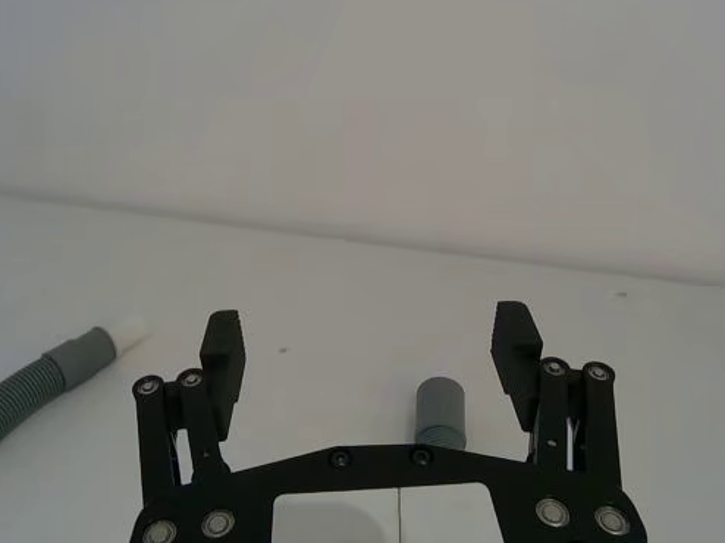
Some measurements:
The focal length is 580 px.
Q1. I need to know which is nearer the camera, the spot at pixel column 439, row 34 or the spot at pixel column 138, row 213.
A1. The spot at pixel column 439, row 34.

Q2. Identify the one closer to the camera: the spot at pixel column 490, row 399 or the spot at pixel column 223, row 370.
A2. The spot at pixel column 223, row 370.

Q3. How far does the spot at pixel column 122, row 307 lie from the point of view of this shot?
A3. 40.8 cm.

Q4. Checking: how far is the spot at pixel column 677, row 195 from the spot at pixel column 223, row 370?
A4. 40.1 cm.

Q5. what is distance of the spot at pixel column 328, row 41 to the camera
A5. 41.1 cm.

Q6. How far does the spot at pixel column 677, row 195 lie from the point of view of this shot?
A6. 43.4 cm.

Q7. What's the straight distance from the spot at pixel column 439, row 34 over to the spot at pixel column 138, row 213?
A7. 30.4 cm.

